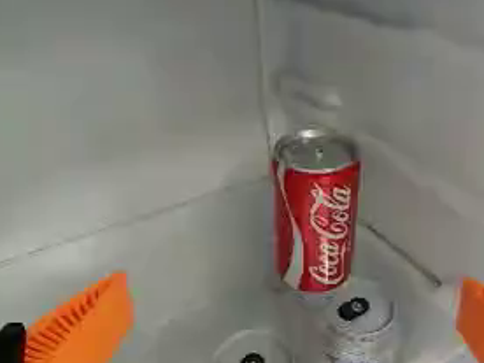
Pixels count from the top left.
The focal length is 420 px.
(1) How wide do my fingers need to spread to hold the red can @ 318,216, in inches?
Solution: Approx. 2 inches
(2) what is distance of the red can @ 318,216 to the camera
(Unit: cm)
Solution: Approx. 26 centimeters
